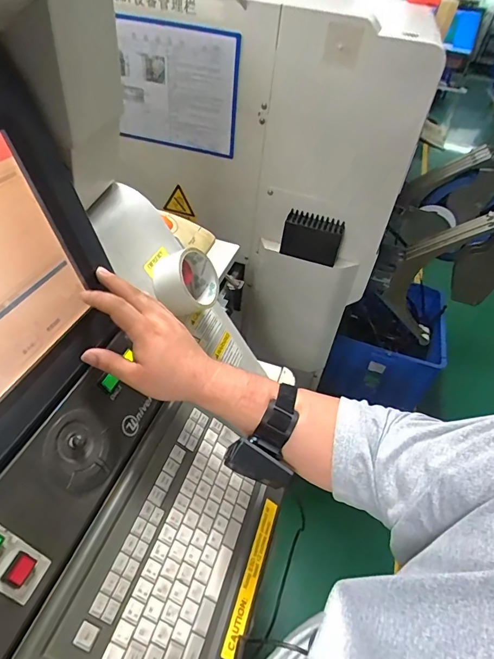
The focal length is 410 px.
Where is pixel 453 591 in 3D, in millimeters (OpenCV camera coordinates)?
(127, 161, 251)

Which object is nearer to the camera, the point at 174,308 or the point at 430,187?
the point at 174,308

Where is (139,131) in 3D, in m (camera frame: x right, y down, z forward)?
(-0.240, -0.441, 0.910)

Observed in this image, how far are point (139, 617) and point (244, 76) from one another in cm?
87.9

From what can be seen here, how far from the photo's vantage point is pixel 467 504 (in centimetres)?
29.8

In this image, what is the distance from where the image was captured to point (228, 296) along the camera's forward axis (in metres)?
0.991

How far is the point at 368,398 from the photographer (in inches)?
77.28

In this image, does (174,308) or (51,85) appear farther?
(174,308)

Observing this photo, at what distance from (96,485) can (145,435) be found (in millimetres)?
83

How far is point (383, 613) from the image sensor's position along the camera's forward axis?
11.44 inches

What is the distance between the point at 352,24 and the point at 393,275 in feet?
2.321

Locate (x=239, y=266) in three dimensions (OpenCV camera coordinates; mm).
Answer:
(-20, -163, 1058)

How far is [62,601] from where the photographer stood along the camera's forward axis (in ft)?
1.226

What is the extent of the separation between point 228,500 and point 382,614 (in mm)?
258

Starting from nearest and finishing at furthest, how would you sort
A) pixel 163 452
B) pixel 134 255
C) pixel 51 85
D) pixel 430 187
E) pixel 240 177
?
pixel 51 85, pixel 163 452, pixel 134 255, pixel 240 177, pixel 430 187

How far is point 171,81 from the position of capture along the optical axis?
2.746 feet

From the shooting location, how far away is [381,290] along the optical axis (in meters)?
1.273

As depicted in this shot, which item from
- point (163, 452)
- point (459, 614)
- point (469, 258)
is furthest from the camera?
point (469, 258)

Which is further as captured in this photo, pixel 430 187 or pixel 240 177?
pixel 430 187

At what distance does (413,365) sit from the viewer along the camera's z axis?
1.716 metres

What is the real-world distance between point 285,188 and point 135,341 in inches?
23.48

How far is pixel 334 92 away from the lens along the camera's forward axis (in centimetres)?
84.5

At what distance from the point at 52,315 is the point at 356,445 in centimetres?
34.0
